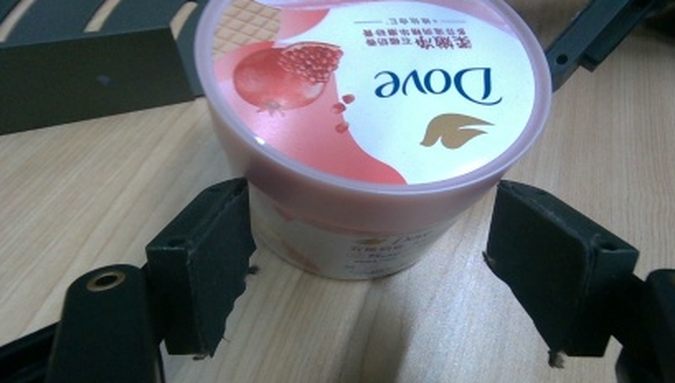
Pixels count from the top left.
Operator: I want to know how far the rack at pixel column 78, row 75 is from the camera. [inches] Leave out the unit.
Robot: 5.5
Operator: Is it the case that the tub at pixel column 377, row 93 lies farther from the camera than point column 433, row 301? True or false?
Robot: false
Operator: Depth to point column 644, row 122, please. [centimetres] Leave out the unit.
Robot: 19.1
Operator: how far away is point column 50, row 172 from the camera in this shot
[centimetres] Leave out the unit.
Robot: 14.9
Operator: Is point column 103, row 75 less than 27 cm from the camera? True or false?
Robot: true
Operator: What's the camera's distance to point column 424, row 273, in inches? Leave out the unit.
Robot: 5.5
